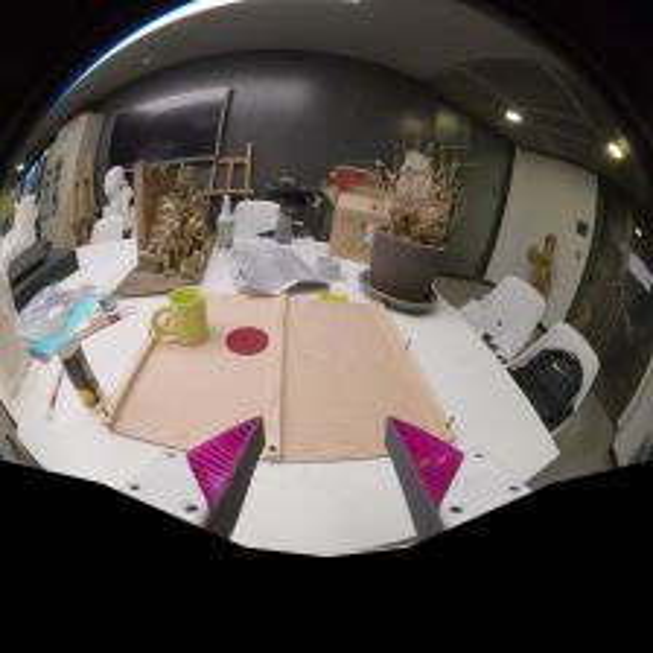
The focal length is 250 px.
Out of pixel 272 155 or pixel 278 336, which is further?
pixel 272 155

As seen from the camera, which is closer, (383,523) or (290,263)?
(383,523)

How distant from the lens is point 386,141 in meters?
2.161

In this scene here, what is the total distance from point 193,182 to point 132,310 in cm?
224.4

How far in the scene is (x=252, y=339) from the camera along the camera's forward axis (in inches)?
20.23

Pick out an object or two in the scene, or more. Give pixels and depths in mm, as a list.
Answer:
- white counter (467, 365): 553 mm
- brown mat (278, 374): 425 mm

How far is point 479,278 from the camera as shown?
3830 mm

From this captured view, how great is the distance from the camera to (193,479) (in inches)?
2.95

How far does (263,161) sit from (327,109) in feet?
2.896

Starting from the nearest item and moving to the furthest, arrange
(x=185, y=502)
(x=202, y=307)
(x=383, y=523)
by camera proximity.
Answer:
1. (x=185, y=502)
2. (x=383, y=523)
3. (x=202, y=307)

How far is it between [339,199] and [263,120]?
1.856 m

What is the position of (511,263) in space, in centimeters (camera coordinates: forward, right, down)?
(326.0, 299.6, -99.9)

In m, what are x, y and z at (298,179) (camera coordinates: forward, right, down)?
(2.266, -0.297, -1.474)

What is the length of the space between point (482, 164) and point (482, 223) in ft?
3.204

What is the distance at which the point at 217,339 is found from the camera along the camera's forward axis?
495 millimetres

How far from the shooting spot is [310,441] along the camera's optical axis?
34.0 centimetres

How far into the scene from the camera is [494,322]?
4.250 ft

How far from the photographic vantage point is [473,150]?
252.4 centimetres
